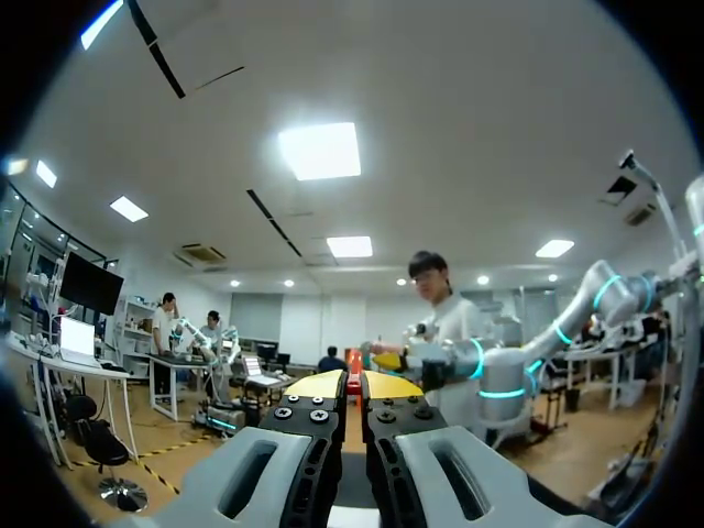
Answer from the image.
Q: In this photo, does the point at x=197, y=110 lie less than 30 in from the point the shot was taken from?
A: no
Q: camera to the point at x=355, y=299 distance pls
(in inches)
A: About 210 in.
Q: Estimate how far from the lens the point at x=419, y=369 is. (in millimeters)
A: Around 401 mm.
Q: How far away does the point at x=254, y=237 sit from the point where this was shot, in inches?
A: Its depth is about 123 in.
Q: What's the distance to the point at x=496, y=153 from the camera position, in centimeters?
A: 160 cm or so.
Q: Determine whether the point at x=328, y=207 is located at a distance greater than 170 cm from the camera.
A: yes
